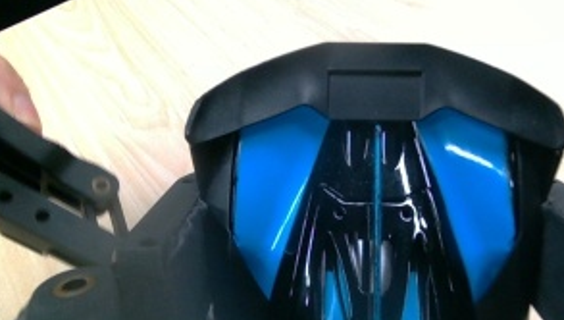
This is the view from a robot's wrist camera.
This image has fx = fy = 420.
quick q: the point at (256, 278) under 10 centimetres from the cam? (Y/N) -> Y
I'd like the distance from the camera to the point at (72, 172). -> ~12.5 centimetres
Tell me the distance from the viewpoint to the point at (343, 199). -> ~7.4 centimetres
